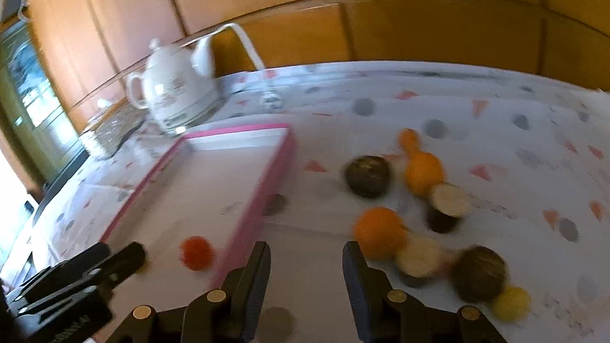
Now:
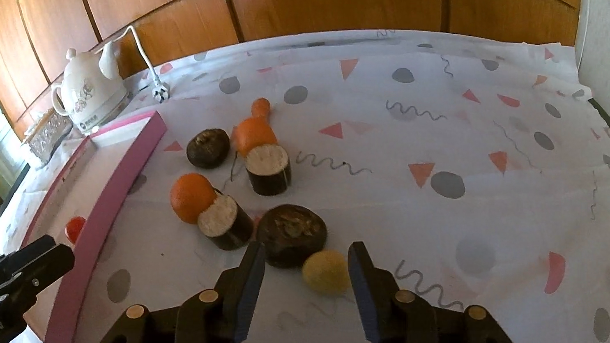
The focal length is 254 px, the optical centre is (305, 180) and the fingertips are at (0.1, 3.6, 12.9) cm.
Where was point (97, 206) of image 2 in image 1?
[242, 229]
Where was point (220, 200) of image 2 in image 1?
[420, 239]
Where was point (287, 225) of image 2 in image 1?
[486, 266]
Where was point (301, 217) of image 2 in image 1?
[493, 259]
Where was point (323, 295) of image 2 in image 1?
[504, 323]
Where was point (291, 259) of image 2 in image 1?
[485, 295]
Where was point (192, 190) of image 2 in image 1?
[387, 226]
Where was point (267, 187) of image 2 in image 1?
[441, 225]
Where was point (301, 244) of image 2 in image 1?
[495, 281]
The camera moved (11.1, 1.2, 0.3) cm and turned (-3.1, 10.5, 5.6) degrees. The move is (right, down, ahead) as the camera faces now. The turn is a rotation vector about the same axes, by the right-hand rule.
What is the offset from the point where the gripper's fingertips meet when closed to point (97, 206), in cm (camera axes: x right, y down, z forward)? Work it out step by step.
In image 1: (242, 229)
Lens distortion: too large to triangulate
Depth ≈ 17.7 cm
Right of the camera ≈ -19.5 cm
Down from the camera ≈ 2.5 cm
From the fingertips = (right, down, depth) − fingertips = (-19.5, 2.5, 17.7) − (0.1, 3.6, 12.9) = (-19.6, -1.1, 4.8) cm
Between the fingers? no
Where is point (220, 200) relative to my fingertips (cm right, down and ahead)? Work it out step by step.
In image 1: (420, 239)
Lens distortion: too large to triangulate
Depth ≈ 17.2 cm
Right of the camera ≈ -6.0 cm
Down from the camera ≈ 1.4 cm
From the fingertips = (right, down, depth) − fingertips = (-6.0, 1.4, 17.2) − (0.1, 3.6, 12.9) = (-6.1, -2.2, 4.3) cm
Between the fingers? no
